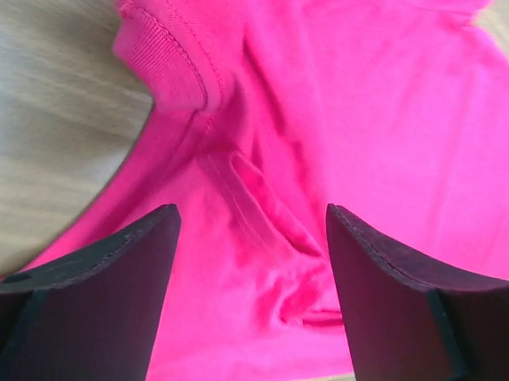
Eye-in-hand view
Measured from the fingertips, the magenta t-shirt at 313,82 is 3.6in away.
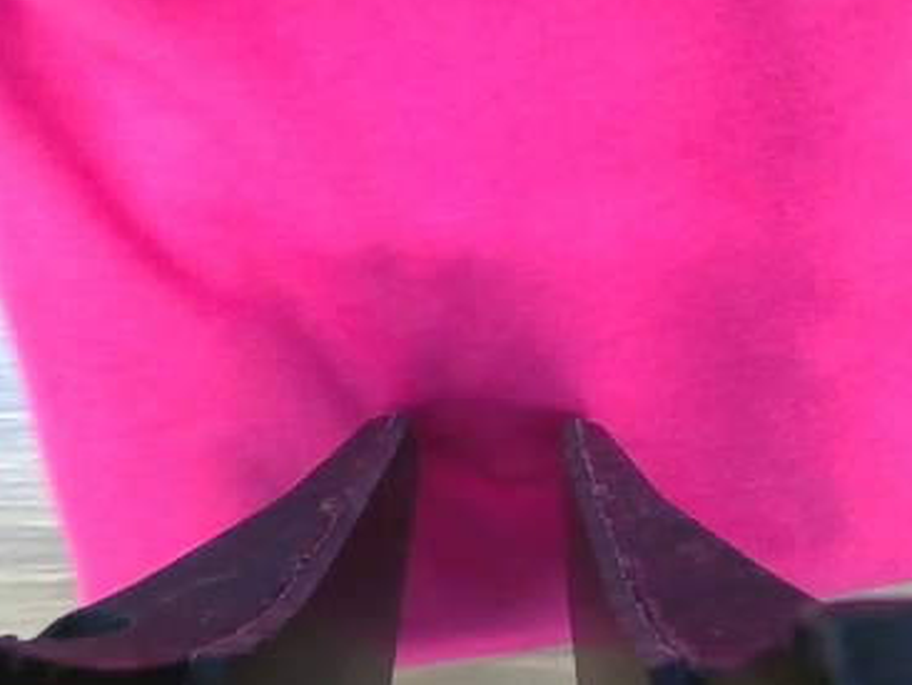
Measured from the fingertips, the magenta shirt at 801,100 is 2.8in away.
